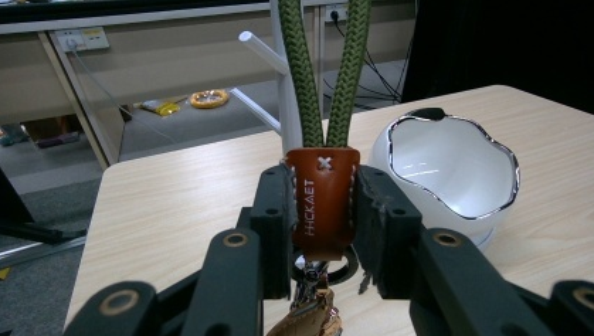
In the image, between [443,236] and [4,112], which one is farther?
[4,112]

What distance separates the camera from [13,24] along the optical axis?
1.050 m

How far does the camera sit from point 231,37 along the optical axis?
1.395 metres

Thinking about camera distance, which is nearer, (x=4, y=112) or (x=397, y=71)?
(x=4, y=112)

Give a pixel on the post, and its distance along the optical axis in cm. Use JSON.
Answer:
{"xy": [284, 84], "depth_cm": 20.6}

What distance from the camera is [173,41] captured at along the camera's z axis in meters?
1.313

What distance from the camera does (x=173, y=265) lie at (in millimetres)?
301

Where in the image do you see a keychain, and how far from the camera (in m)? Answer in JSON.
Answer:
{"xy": [322, 202], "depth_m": 0.095}

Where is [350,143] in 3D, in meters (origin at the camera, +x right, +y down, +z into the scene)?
(0.085, -0.038, 0.488)

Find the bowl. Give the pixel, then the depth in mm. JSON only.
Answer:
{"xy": [451, 169], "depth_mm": 342}

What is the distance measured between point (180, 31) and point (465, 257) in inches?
58.01

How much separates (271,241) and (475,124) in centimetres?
31.0

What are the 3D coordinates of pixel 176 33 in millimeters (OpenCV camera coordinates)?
(-510, -570, 1298)

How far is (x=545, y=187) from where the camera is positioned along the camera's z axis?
397mm

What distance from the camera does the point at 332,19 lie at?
1531 mm

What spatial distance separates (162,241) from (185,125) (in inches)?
64.97

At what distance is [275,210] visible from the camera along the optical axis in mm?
77

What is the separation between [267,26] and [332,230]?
1.503 meters

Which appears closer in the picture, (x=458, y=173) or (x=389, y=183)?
(x=389, y=183)

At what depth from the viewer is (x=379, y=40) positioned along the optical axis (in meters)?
1.752
